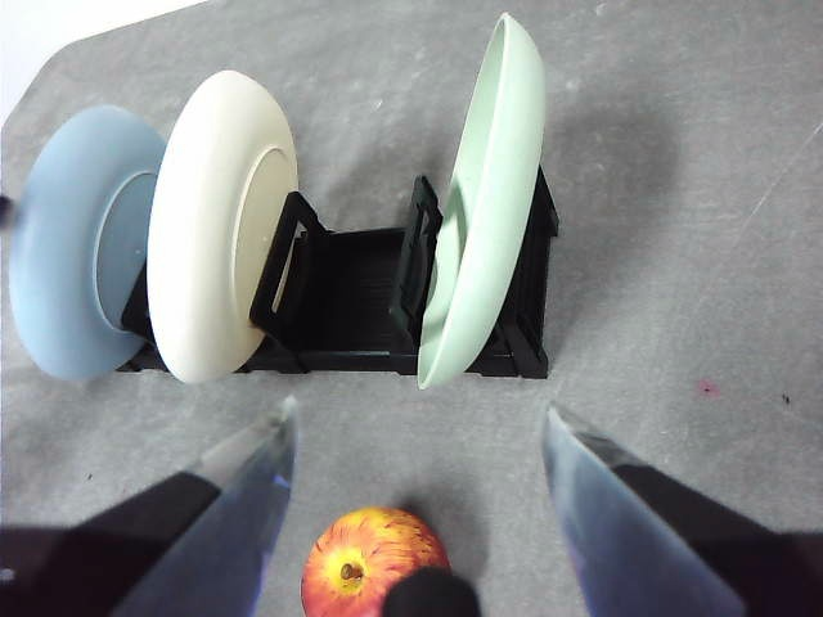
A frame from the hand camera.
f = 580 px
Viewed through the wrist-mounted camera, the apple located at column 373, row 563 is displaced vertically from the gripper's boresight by 6 inches down.
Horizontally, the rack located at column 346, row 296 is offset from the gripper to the left.
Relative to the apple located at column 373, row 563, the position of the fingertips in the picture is higher.
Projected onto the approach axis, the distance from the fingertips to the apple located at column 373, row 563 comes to 4 inches.
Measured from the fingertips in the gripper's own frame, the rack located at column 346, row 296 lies 2 inches left, 3 inches down and 12 inches forward.
